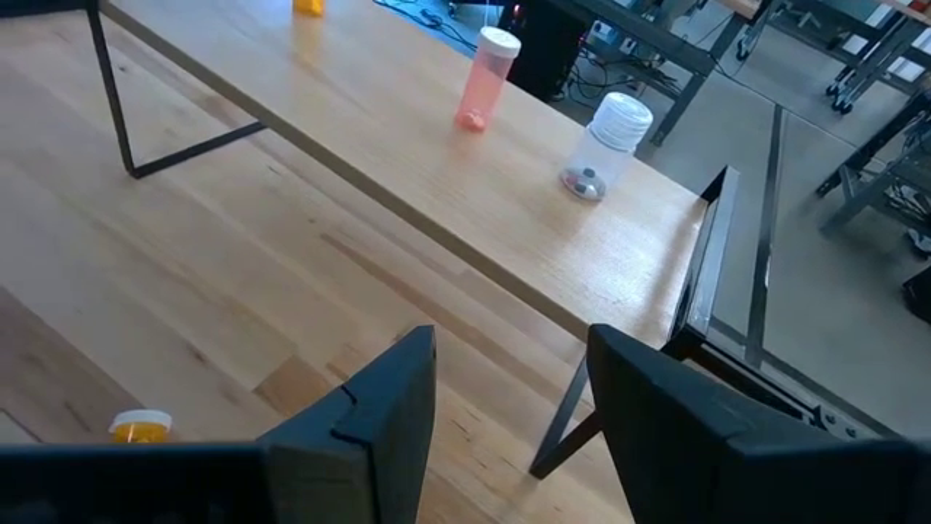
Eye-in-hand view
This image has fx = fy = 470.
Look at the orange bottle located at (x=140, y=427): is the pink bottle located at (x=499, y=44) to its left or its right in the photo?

right

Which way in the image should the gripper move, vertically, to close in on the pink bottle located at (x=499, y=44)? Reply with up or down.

up

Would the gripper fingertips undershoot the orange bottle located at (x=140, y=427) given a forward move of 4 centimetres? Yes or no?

yes

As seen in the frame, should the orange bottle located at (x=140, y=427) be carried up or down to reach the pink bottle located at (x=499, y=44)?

up

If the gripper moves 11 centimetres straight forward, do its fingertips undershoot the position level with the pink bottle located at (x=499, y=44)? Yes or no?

yes

